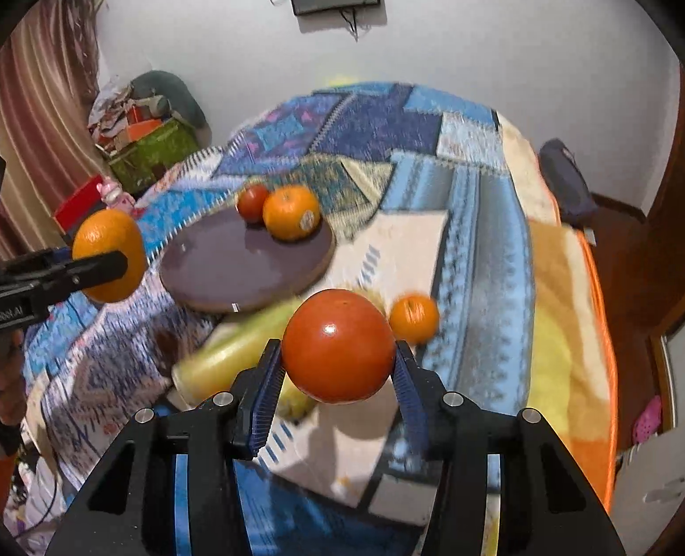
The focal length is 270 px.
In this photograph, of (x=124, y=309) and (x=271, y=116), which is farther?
(x=271, y=116)

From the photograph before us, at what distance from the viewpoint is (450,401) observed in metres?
0.071

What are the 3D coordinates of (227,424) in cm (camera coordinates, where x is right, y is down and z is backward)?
(-3.3, 4.2, -6.5)

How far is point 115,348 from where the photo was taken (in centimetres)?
19.6

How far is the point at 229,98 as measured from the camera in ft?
3.976

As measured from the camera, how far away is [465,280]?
8.13 inches

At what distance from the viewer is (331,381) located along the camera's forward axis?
93 millimetres

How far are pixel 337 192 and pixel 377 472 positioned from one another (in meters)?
0.328

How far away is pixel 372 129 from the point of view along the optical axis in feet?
1.419

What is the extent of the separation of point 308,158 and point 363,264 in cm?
25.6

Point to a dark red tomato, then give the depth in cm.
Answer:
[253,203], 30.2 cm

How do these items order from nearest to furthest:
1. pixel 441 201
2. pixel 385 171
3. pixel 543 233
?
pixel 543 233 → pixel 441 201 → pixel 385 171

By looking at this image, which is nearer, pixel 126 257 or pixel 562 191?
pixel 126 257

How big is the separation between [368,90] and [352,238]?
464 millimetres

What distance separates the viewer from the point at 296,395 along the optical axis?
15.4 centimetres

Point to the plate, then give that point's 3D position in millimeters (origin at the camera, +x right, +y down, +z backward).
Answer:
[220,272], at (-127, -7, -265)

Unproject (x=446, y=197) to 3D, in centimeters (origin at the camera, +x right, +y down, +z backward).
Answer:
(13.3, -10.3, -32.2)

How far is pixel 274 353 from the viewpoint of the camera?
103mm

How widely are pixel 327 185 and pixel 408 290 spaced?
0.695 ft

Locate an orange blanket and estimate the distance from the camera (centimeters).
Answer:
[564,307], 16.6 centimeters

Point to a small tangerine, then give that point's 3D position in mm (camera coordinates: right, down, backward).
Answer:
(414, 318), at (49, 27, -180)
